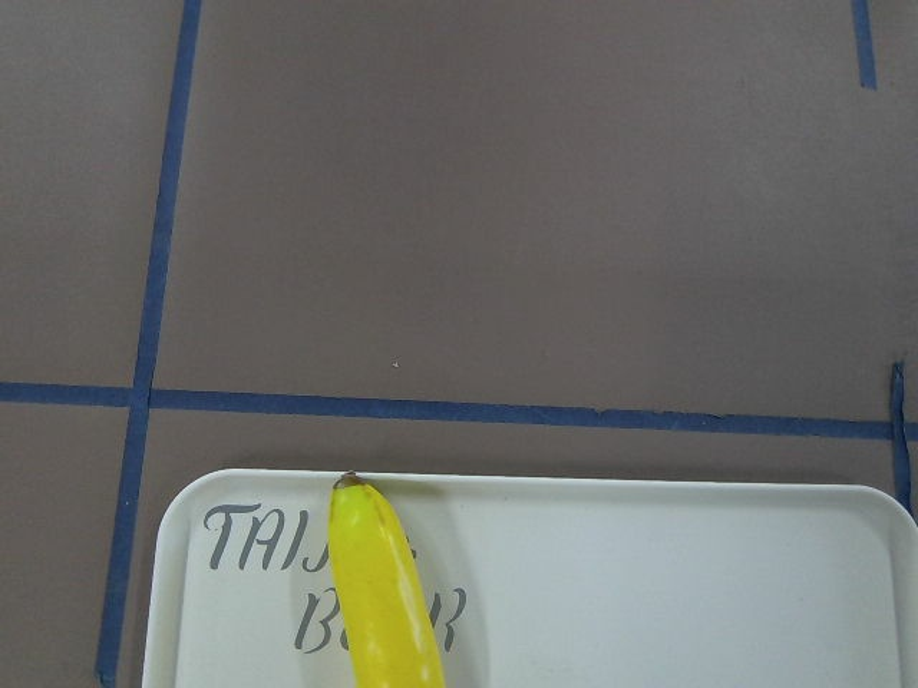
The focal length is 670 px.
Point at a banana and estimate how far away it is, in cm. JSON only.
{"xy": [375, 572], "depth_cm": 29.6}
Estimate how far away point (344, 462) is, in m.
0.34
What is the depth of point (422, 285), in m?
0.36
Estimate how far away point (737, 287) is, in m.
0.37
